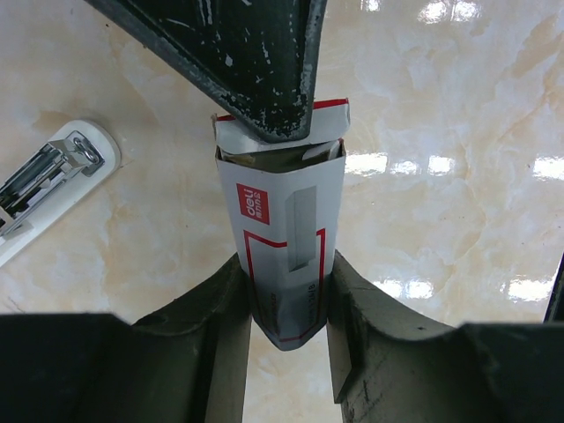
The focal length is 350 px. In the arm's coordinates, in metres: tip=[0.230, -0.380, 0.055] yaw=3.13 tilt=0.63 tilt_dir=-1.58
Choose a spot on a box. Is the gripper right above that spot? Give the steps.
Box: pixel (283, 189)
Going straight down, the gripper lands at: (288, 256)
Offset right in the image ≈ 0.001 m
Offset up in the image ≈ 0.040 m
Image right, in the arm's axes = (cos(yaw), sin(yaw)) = (cos(3.13), sin(3.13)) = (-1.000, 0.012)
Image up, in the arm's axes = (-sin(yaw), cos(yaw)) = (-0.012, -1.000)
Move = offset right × image right + offset up × image up = 0.001 × (-1.000, 0.012) + 0.040 × (-0.012, -1.000) = (-0.001, -0.040) m
Goal = tip + move = (0.230, -0.380) + (-0.001, -0.040) = (0.229, -0.420) m
Length of the move = √((-0.001)² + (-0.040)²) = 0.040 m
Lined up (within 0.02 m)? 0.040 ≥ 0.02, so no
